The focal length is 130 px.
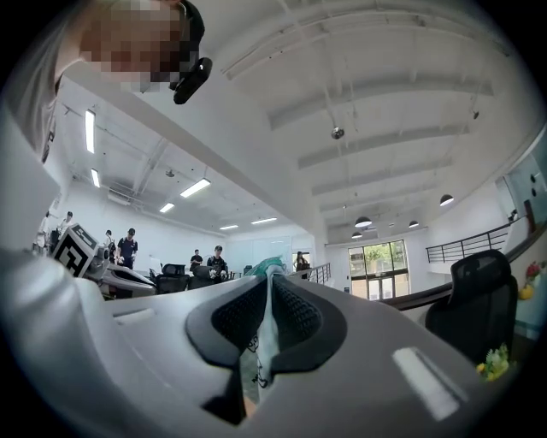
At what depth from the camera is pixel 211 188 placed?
426.8cm

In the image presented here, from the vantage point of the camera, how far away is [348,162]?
3132 millimetres

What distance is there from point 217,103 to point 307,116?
1.481 m

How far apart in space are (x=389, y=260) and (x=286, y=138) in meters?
7.284

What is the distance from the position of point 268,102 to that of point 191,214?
18.995ft

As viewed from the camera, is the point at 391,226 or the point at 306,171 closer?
the point at 306,171

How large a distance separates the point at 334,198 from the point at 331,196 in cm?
29.0

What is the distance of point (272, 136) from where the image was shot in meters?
2.271

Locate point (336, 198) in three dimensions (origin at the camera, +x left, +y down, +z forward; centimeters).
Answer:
(-249.0, -61.9, 473.7)

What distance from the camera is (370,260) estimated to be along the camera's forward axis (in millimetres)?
5498

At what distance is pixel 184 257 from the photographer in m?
5.049

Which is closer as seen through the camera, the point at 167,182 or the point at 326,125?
the point at 326,125

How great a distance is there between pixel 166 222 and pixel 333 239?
8.110 metres

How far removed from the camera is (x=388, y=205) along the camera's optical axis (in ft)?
15.569

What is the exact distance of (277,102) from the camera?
179.7 cm

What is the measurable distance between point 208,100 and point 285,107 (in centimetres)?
143.7

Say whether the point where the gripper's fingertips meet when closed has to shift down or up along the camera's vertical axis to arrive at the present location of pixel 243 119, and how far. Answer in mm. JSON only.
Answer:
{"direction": "up", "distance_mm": 1351}

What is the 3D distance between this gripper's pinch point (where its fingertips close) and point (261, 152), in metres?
1.974

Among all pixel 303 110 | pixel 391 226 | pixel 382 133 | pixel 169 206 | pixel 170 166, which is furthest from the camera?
pixel 391 226

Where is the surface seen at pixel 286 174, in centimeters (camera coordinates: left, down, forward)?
(-29.8, -86.4, 266.6)

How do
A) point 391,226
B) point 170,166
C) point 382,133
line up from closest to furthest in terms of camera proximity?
point 382,133
point 170,166
point 391,226

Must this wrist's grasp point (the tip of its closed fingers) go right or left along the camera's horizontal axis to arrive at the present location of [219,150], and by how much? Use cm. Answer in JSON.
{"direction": "left", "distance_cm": 50.3}

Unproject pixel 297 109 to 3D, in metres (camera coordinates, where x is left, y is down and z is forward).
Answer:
(-0.429, -1.850, 1.893)

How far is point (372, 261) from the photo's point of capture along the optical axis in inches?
214.44

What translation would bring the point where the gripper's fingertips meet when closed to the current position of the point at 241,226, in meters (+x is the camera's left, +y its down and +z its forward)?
(1.569, 0.530, 6.278)

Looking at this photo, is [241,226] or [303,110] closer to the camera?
[303,110]

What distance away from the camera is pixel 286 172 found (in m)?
2.681
